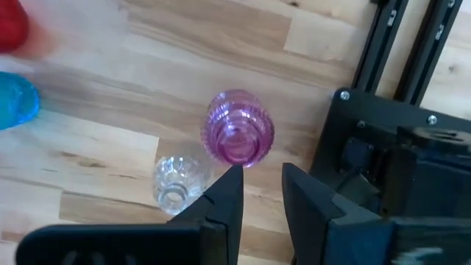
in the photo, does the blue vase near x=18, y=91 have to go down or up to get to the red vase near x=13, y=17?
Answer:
Up.
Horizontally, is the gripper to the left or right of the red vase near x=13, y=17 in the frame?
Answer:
Right.
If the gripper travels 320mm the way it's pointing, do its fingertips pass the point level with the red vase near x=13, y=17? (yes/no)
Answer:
Yes.
